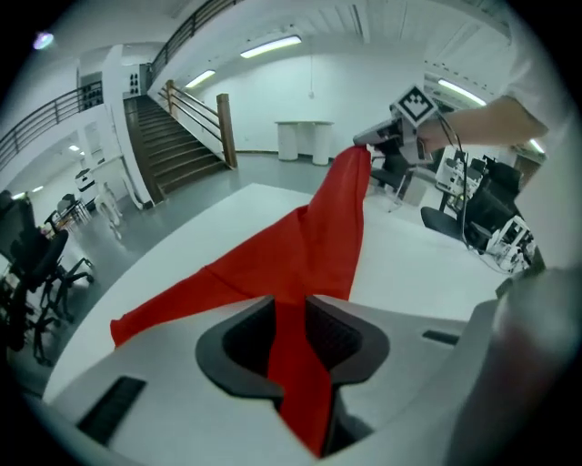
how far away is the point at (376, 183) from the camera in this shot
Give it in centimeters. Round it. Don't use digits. Two hundred eighteen centimetres
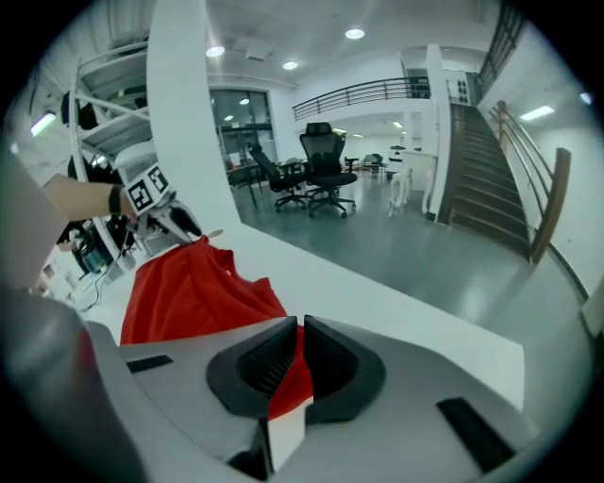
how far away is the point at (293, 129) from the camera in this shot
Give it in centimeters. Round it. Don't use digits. Five hundred fifty-four centimetres
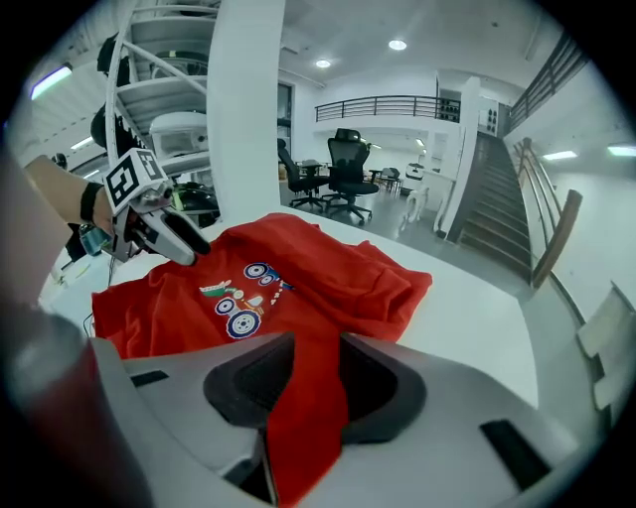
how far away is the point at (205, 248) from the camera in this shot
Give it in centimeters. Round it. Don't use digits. Twenty-two centimetres
